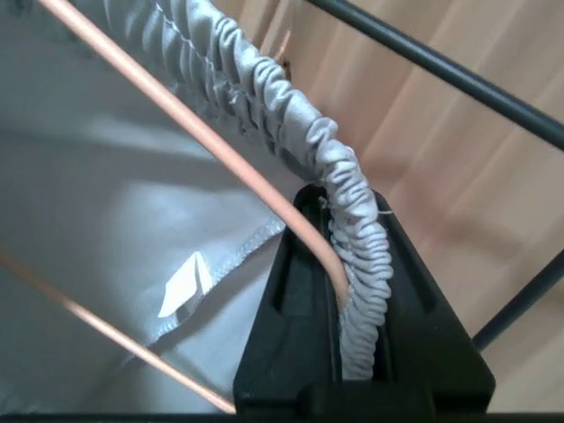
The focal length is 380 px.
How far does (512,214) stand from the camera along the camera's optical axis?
597 millimetres

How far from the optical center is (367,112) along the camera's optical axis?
64.0 centimetres

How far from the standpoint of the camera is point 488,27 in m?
0.503

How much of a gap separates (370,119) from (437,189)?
0.537ft

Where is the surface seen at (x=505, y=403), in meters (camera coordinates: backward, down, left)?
(-0.755, 0.390, -0.453)

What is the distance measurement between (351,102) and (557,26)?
0.298 metres

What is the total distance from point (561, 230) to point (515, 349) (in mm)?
259

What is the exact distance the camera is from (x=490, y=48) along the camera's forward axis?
1.685ft

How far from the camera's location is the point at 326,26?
61.2 centimetres

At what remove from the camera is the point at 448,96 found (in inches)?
22.49

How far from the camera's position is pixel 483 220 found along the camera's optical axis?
0.622 meters

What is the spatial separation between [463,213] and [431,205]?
0.053 metres

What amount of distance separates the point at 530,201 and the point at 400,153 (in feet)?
0.706

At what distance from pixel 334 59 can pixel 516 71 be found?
0.270 meters

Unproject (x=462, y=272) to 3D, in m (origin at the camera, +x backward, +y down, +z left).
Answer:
(-0.679, 0.109, -0.324)

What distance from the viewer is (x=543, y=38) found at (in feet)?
1.571

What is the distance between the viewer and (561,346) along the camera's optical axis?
25.60 inches

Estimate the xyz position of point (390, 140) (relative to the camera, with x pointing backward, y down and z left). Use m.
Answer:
(-0.641, -0.120, -0.181)
